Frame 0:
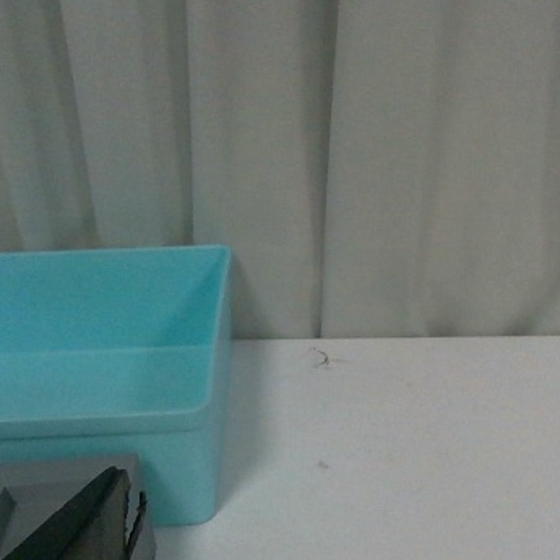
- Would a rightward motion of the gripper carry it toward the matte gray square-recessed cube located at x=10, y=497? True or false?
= False
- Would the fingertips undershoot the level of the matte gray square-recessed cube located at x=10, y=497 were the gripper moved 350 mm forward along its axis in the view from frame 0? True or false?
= False
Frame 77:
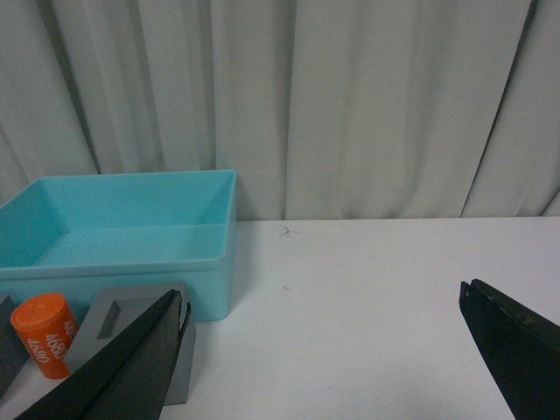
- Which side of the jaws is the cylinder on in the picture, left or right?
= left
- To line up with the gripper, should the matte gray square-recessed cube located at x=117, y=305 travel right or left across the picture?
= right
